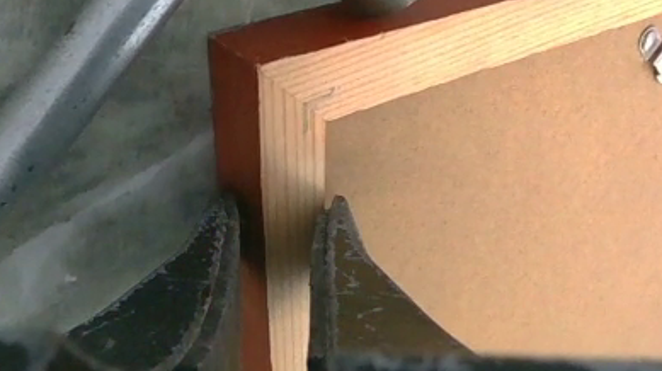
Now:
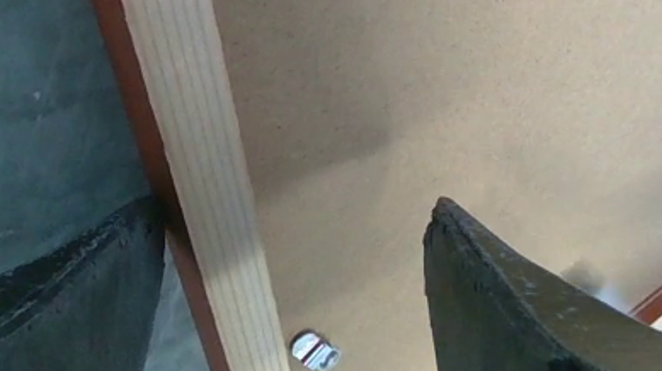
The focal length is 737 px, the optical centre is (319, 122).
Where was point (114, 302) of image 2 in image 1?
on the gripper
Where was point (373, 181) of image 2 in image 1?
out of view
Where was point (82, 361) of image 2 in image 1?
on the gripper
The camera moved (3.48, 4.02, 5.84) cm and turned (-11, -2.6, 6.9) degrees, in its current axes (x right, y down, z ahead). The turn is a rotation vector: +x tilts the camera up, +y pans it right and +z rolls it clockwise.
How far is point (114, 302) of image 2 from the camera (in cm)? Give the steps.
Match in image 1: it moves with the camera, so can't triangulate
Depth by eye ≈ 11.6 cm
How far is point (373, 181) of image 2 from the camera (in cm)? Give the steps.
Match in image 1: out of view, so can't triangulate
Depth by eye ≈ 17.9 cm
